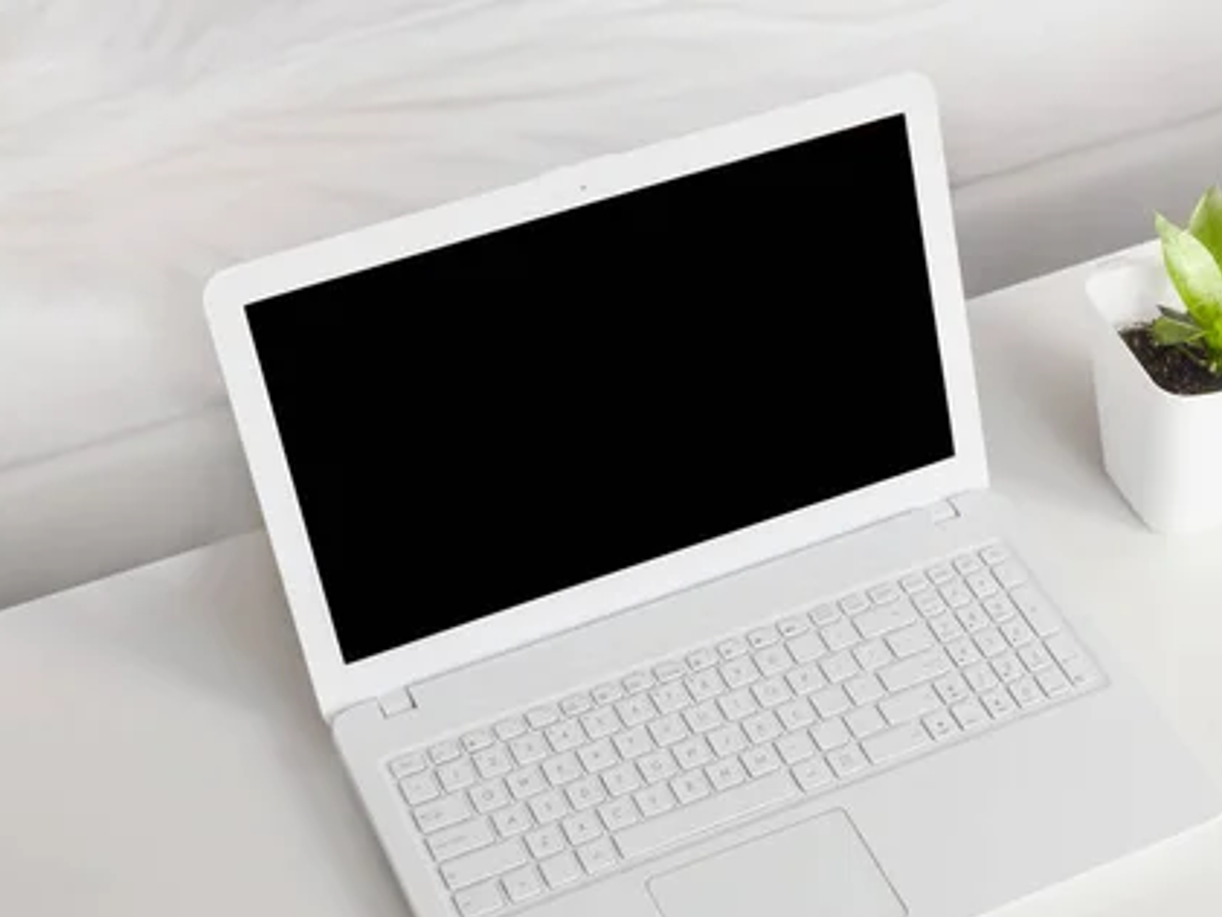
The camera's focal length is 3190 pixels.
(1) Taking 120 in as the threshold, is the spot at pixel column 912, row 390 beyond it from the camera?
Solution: no
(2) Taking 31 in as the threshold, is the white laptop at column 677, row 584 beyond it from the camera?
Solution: yes
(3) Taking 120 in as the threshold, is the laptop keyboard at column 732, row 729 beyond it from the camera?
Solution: no
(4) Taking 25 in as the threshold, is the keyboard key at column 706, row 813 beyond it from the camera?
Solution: yes
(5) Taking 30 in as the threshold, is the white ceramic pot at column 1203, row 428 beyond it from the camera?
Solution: yes
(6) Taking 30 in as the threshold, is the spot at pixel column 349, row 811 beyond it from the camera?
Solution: yes
